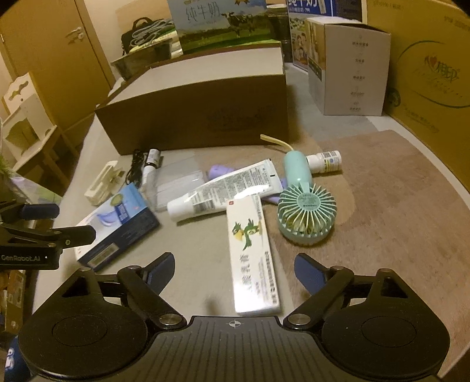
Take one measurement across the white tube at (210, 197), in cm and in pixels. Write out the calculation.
Physical size ≈ 14.0 cm
Edges: (169, 213), (277, 174)
Size in the image = √((277 − 169)² + (213 − 174)²) = 115 px
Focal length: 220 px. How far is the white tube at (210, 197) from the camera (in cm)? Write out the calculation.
Distance = focal length × physical size / size in the image = 220 × 14.0 / 115 = 26.8 cm
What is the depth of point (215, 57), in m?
0.439
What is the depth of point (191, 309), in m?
0.202
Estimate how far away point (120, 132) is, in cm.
36.1
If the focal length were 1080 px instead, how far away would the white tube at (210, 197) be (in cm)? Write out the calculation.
Distance = focal length × physical size / size in the image = 1080 × 14.0 / 115 = 131.5 cm
